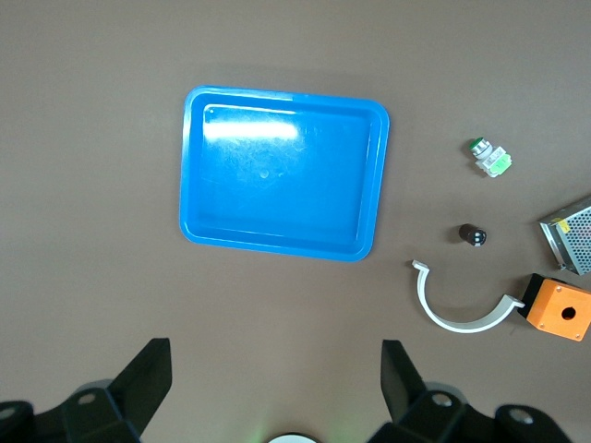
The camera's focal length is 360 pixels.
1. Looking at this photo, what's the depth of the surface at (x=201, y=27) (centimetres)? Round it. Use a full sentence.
From the lens, the surface at (x=201, y=27) is about 58 centimetres away.
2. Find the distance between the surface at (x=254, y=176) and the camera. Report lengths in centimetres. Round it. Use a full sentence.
Seen from the camera, the surface at (x=254, y=176) lies at a depth of 62 centimetres.
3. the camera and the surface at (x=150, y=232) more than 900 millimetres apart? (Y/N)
N
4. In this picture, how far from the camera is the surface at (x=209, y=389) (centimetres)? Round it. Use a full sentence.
The surface at (x=209, y=389) is at a depth of 71 centimetres.
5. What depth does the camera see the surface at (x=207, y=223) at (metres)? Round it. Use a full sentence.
Seen from the camera, the surface at (x=207, y=223) lies at a depth of 0.64 metres.
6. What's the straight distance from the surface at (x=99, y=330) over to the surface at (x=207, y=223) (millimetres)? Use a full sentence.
The surface at (x=207, y=223) lies at a distance from the surface at (x=99, y=330) of about 318 millimetres.
